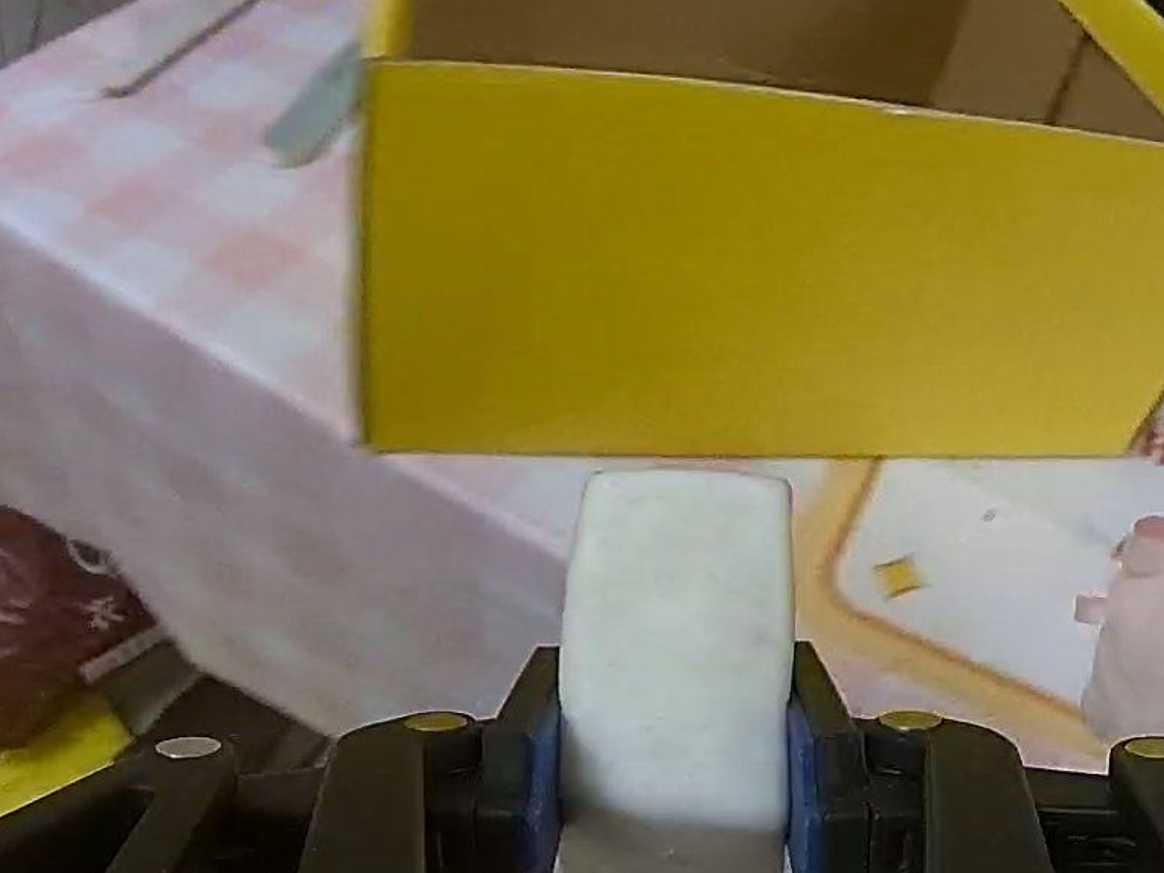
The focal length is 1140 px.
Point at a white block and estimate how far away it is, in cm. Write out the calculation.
Location: (675, 657)
Edges: (559, 690), (788, 699)
Apparent span = √((788 − 559)² + (699 − 690)²) = 229 px
True span ≈ 2.6 cm
Distance = focal length × true span / apparent span = 1140 × 2.6 / 229 = 12.9 cm
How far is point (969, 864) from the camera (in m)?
0.08
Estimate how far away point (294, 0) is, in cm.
46.5
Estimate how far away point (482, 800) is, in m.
0.10
